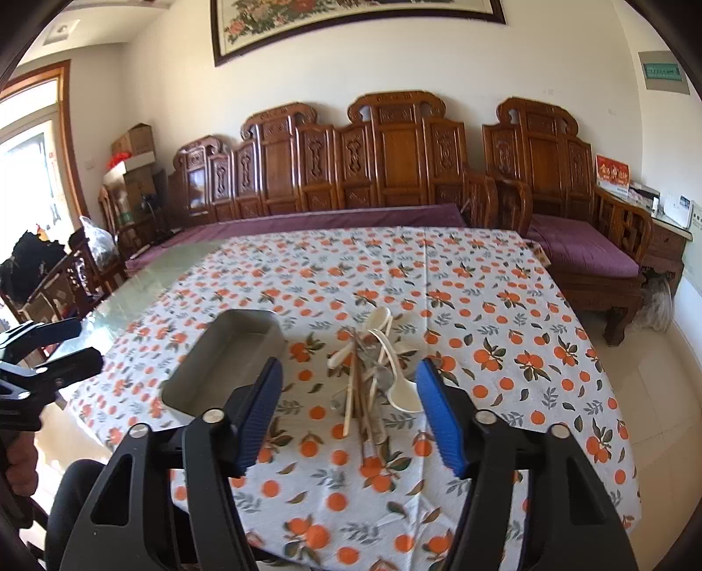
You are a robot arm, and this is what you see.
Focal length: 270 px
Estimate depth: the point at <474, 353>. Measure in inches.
14.0 inches.
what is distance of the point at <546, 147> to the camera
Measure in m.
0.986 metres.
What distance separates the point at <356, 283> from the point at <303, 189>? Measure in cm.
110.1 centimetres.
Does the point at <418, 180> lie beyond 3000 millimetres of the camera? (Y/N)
N.
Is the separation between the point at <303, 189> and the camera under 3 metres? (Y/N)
Y.
